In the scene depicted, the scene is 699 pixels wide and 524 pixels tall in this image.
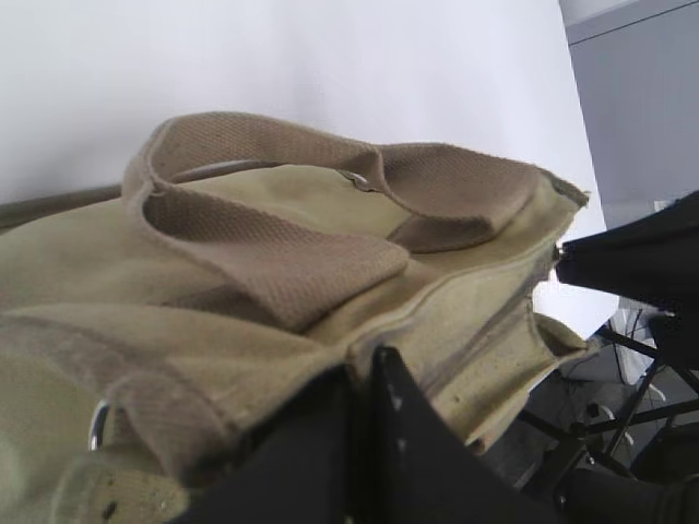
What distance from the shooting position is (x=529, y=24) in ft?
1.89

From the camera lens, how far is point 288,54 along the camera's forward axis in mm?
366

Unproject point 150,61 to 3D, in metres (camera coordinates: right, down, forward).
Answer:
(-0.111, -0.102, 0.303)

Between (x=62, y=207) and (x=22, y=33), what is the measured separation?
3.39 inches

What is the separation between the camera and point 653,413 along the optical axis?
1.61m

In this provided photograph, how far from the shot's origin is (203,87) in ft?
1.06

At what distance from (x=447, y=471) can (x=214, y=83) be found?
302 millimetres

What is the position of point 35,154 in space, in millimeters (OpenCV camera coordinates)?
(-153, -44, 264)

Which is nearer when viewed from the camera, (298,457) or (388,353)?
(298,457)

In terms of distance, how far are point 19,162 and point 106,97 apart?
0.182ft

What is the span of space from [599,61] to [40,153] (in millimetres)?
827

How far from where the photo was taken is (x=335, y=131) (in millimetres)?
389

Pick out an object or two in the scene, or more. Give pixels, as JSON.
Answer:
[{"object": "metal ring", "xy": [96, 425]}]

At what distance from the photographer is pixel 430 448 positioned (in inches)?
3.08

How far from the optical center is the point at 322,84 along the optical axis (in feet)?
1.26

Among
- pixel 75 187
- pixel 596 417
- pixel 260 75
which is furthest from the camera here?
pixel 596 417

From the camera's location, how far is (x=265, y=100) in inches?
13.85

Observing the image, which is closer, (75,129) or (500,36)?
(75,129)
